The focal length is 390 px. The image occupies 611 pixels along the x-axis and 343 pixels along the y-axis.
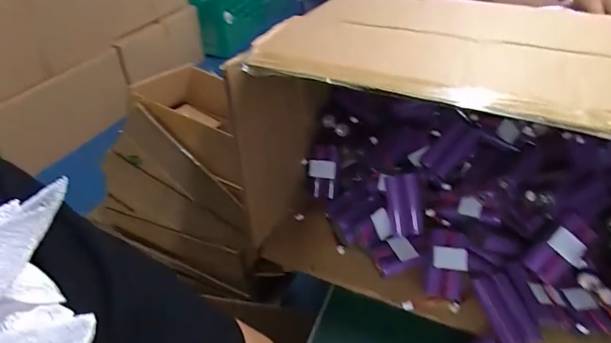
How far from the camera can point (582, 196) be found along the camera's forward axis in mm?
380

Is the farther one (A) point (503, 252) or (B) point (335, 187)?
(B) point (335, 187)

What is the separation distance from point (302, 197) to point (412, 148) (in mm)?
148

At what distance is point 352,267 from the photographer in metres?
0.406

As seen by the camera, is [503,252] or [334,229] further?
[334,229]

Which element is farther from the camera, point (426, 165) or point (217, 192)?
point (217, 192)

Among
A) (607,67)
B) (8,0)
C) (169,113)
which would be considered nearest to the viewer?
(607,67)

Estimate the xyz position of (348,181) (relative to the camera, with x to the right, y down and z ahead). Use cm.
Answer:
(5.1, 1.1, 46.9)

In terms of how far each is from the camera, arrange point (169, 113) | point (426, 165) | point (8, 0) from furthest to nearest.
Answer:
point (8, 0), point (169, 113), point (426, 165)

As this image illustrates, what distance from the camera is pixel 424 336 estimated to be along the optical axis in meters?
0.351

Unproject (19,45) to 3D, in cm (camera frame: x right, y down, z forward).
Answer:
(-95.6, -42.3, 136.6)

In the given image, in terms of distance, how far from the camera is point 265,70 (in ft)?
0.938

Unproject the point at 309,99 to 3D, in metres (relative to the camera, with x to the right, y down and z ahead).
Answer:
(0.005, -0.081, 0.443)

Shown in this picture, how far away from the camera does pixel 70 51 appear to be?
1.375 meters

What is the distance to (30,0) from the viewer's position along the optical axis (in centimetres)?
132.0

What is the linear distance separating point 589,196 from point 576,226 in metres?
0.052

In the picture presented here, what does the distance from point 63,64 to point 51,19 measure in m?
0.153

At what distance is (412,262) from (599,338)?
168mm

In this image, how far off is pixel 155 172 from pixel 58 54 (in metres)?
0.855

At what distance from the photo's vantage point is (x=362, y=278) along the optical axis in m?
0.398

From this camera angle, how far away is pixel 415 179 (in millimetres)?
409

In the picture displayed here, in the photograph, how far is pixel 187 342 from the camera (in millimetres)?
235

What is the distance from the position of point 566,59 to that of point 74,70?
1.541m
